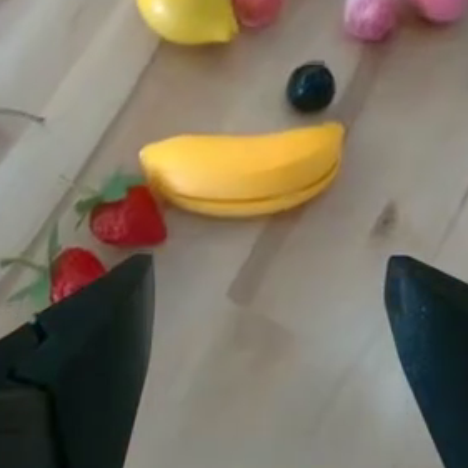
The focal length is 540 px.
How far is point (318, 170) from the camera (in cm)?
24.1
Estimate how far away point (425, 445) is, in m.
0.223
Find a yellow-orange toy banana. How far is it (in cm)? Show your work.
Location: (243, 165)
Endpoints: (146, 182), (340, 165)
Size in pixels = √((340 - 146)² + (182 - 165)²) = 195 px
Actual size ≈ 9.0 cm
Distance from the camera = focal length × actual size / size in pixels = 540 × 9.0 / 195 = 24.9 cm
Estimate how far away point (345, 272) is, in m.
0.247
